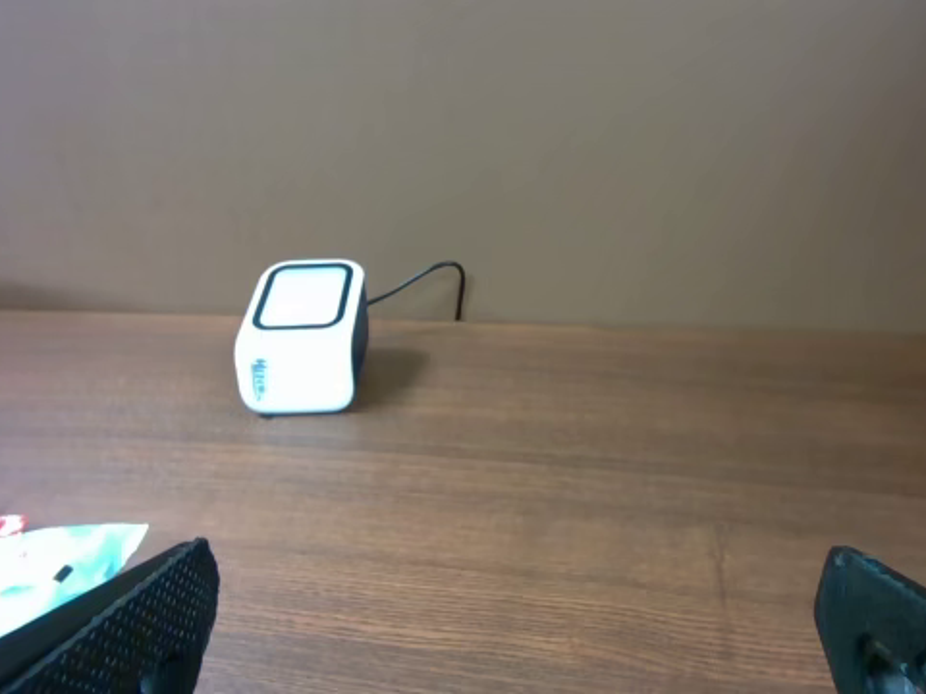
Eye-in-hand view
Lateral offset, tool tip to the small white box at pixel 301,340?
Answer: left: 165 millimetres
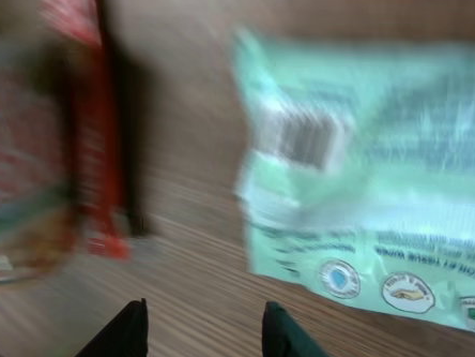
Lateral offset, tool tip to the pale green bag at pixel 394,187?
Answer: right: 60 millimetres
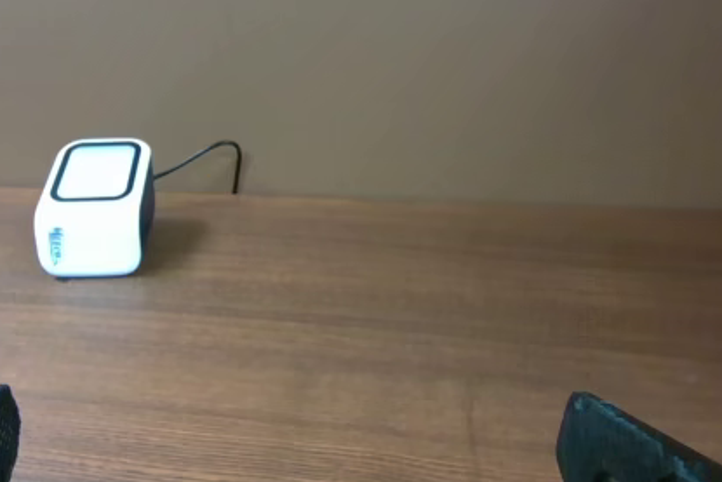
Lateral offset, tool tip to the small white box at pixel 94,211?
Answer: left: 165 millimetres
